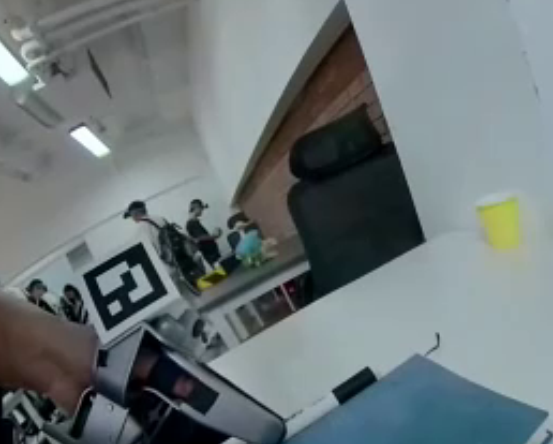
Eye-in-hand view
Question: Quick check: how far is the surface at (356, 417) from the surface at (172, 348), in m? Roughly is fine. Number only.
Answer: 0.15

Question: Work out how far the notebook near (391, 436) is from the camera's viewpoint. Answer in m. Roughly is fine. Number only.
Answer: 0.17

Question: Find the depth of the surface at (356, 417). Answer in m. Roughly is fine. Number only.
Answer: 0.21

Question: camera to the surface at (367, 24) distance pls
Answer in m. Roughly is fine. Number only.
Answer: 0.69

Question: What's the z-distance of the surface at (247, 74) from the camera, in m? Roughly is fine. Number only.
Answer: 1.92

